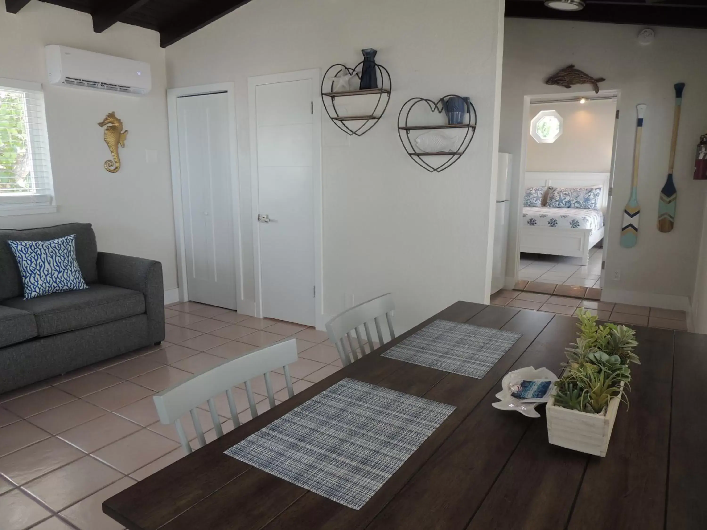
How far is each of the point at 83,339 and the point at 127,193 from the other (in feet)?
5.57

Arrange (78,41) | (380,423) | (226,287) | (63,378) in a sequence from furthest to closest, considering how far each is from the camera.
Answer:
(226,287) → (78,41) → (63,378) → (380,423)

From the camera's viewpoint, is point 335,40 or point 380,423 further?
point 335,40

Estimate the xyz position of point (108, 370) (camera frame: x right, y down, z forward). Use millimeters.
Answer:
(-1678, 720, 3516)

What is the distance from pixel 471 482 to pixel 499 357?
719 mm

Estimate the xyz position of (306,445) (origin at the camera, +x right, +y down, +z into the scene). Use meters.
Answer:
(-0.11, 0.43, 1.21)

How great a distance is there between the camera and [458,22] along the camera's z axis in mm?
3320

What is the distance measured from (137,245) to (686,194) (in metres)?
5.01

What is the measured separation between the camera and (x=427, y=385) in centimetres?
153

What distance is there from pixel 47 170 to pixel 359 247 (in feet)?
8.32

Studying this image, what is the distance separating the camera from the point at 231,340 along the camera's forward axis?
407 centimetres

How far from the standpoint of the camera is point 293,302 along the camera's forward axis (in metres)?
4.44

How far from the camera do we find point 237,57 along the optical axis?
4.37m

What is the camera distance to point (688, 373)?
159cm

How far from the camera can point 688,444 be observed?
1.19m

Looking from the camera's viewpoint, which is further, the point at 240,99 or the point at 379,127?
the point at 240,99

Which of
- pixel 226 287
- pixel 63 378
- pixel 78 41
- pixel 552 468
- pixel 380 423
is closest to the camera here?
pixel 552 468

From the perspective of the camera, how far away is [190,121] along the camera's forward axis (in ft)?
15.7

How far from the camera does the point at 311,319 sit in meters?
4.36

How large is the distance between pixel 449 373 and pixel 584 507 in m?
0.66

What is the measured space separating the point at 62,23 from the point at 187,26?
37.8 inches

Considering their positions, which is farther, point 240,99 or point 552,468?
point 240,99

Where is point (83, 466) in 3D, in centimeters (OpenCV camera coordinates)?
(-125, 93, 238)
